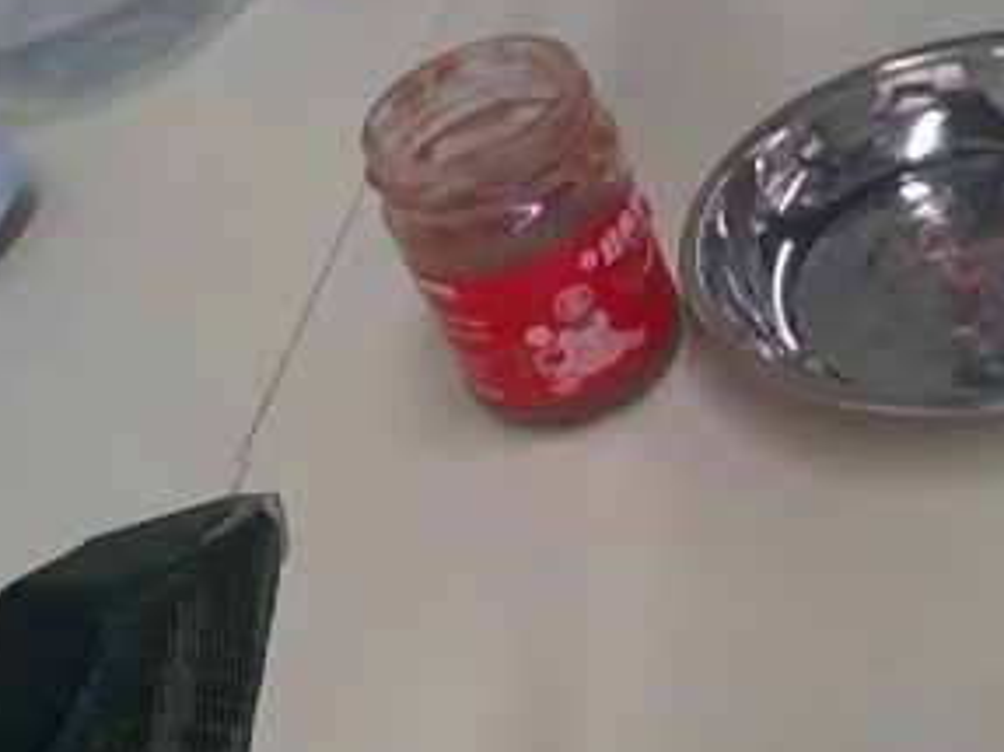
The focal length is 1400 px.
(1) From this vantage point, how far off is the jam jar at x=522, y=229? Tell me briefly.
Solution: Roughly 29.9 centimeters from the viewpoint.
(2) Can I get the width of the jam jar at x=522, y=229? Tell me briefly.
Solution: The jam jar at x=522, y=229: about 5.3 centimeters.
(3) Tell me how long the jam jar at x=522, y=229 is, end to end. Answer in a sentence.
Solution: It's about 9.1 centimeters long.
